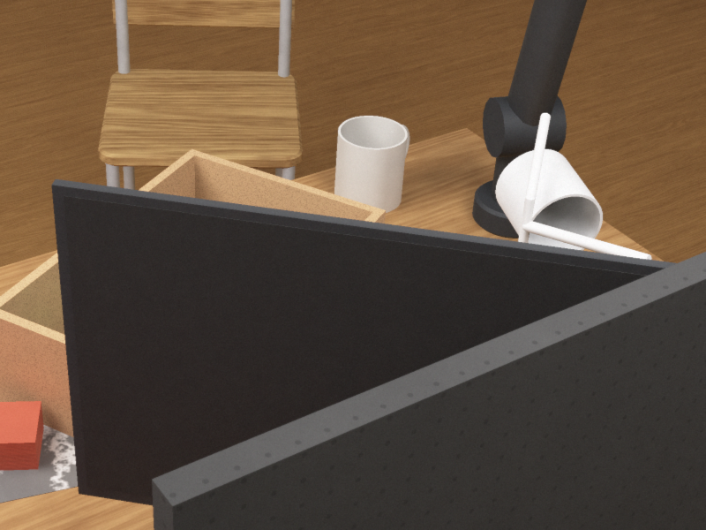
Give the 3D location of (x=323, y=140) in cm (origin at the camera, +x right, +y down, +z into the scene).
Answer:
(-8.7, -36.9, 374.9)

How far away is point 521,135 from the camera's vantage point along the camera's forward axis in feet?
5.10

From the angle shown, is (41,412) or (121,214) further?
(41,412)

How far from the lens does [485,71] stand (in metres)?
4.19

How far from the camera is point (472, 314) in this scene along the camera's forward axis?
36.89 inches

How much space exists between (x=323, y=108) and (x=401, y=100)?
25.9 cm

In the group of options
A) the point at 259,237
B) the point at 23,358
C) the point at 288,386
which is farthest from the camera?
the point at 23,358

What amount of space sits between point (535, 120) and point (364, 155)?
0.22 meters

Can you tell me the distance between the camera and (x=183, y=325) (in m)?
0.99

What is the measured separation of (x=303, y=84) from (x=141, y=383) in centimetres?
308.5

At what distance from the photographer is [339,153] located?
1640 millimetres

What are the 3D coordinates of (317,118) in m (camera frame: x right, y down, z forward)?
(-0.109, -0.443, 3.854)

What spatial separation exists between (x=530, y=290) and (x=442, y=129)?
2965mm

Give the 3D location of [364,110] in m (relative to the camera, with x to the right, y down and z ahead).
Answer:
(0.037, -0.475, 3.915)

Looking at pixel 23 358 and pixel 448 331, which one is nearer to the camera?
pixel 448 331

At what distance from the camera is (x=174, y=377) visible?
1017mm

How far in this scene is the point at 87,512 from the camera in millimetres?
1199

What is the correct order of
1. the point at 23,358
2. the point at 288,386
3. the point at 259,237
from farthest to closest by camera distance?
the point at 23,358
the point at 288,386
the point at 259,237

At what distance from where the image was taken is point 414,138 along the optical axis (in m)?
3.79

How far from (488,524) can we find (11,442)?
628 millimetres

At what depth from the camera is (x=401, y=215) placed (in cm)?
166.4

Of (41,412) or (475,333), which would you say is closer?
(475,333)

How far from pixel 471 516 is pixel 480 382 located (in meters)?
0.10
